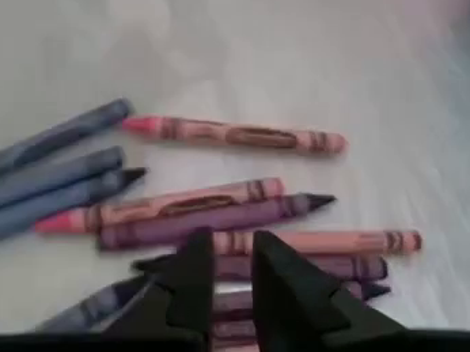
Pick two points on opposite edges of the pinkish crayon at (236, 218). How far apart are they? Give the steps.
Physical size ≈ 9.0 cm
Edge pixels: (99, 242), (328, 203)
Apparent size = √((328 − 99)² + (242 − 203)²) = 232 px
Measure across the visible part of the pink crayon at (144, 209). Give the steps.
Physical size ≈ 9.6 cm
Edge pixels: (36, 228), (283, 185)
Apparent size = √((283 − 36)² + (228 − 185)²) = 251 px
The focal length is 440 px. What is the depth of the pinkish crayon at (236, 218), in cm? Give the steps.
Distance = focal length × physical size / apparent size = 440 × 9.0 / 232 = 17.1 cm
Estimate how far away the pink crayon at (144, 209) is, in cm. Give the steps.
Distance = focal length × physical size / apparent size = 440 × 9.6 / 251 = 16.8 cm
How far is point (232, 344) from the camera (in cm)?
14.6
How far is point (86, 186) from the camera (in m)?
0.17
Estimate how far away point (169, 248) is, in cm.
16.3
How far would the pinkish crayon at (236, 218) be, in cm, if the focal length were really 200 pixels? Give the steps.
Distance = focal length × physical size / apparent size = 200 × 9.0 / 232 = 7.8 cm
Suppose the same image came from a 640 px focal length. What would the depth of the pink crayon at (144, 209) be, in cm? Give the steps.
Distance = focal length × physical size / apparent size = 640 × 9.6 / 251 = 24.5 cm
